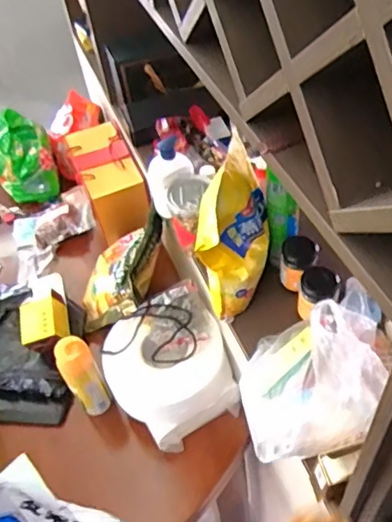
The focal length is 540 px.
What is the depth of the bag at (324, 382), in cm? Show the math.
Endpoints: (350, 278), (349, 447)
Real size ≈ 25.7 cm
Size in the image = √((350 - 349)² + (447 - 278)²) = 169 px
Depth = focal length × real size / size in the image = 540 × 25.7 / 169 = 82.1 cm
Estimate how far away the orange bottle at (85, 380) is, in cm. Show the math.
Endpoints: (63, 338), (101, 414)
Real size ≈ 16.8 cm
Size in the image = √((101 - 63)² + (414 - 338)²) = 85 px
Depth = focal length × real size / size in the image = 540 × 16.8 / 85 = 106.7 cm
